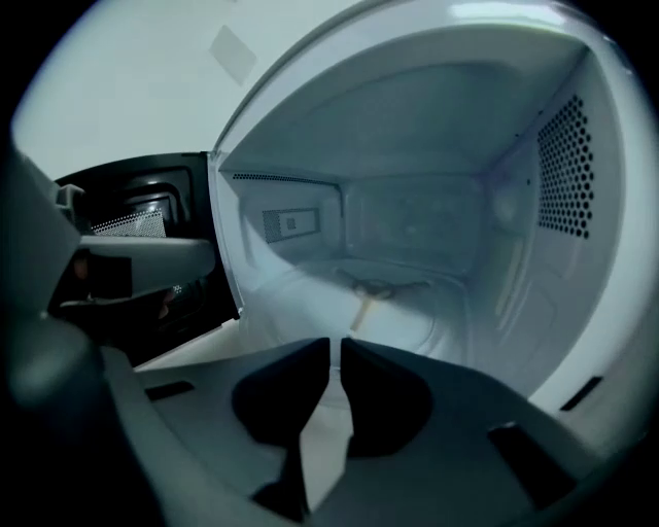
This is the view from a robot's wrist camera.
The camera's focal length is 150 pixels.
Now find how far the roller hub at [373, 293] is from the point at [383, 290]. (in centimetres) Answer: 1.9 centimeters
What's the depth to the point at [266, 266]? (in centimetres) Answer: 24.3 centimeters
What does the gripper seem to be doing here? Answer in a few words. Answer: Reaching into an open microwave
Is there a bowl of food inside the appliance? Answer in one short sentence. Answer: No, there is no bowl of food inside it.
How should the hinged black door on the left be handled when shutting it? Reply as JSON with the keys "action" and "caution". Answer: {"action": "push the door gently around its hinge until it closes", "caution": "move the gripper clear of the opening first"}
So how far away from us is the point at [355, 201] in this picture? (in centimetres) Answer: 34.9 centimeters
